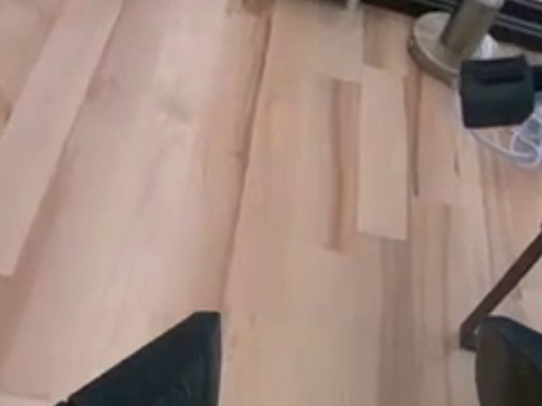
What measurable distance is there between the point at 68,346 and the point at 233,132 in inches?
9.02

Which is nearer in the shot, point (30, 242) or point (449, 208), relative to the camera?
point (30, 242)

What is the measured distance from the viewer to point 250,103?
0.625 metres

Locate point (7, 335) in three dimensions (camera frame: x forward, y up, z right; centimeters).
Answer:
(44.6, -8.1, -16.1)

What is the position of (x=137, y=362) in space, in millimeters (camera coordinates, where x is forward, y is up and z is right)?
(85, -19, -16)

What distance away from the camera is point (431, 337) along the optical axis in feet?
1.689

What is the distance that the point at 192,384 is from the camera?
0.083 meters

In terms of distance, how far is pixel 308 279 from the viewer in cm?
52.3

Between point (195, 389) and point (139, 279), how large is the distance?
16.37 inches

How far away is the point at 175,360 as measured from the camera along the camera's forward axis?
0.279 feet

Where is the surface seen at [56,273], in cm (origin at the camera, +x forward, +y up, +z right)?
(48.0, -4.6, -14.1)

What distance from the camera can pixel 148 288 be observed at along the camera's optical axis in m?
0.488

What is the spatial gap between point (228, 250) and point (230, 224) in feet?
0.082

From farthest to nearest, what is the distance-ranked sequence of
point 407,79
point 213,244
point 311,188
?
point 407,79, point 311,188, point 213,244

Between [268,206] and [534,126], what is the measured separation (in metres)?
0.286

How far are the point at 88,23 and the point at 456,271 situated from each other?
0.380m

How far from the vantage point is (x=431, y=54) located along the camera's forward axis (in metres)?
0.707

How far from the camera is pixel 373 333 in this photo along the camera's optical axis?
0.507m

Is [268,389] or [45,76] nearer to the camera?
[268,389]

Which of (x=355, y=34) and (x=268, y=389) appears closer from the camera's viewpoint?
(x=268, y=389)

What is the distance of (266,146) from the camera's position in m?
0.598

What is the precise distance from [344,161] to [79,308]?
253 mm

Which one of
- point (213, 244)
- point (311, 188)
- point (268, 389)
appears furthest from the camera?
point (311, 188)
